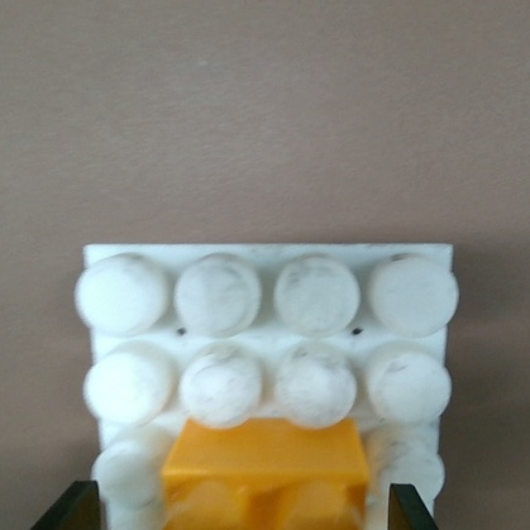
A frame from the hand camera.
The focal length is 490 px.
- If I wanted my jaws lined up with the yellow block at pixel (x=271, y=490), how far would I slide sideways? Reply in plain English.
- My estimate is 0.9 cm right.
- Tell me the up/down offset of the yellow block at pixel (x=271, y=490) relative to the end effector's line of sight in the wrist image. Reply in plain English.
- Around 1.1 cm up, I think.
